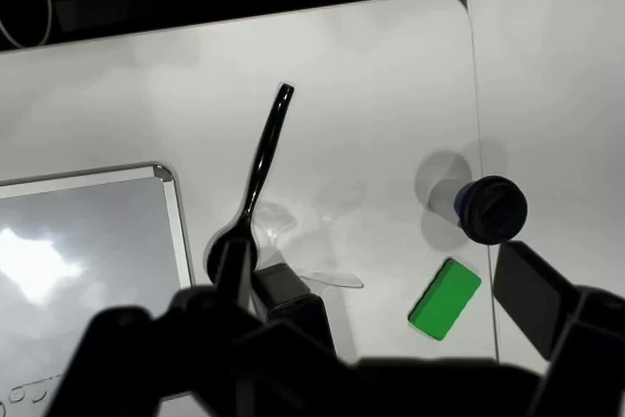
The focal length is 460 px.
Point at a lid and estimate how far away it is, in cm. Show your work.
Pixel: (492, 211)
Opposite edges: (458, 221), (525, 199)
Size in the image = √((525 - 458)² + (221 - 199)²) = 71 px
True size ≈ 7.8 cm
Distance from the camera = focal length · true size / size in the image = 460 · 7.8 / 71 = 50.5 cm
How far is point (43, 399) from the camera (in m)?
0.52
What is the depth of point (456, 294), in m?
0.62
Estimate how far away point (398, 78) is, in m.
0.56
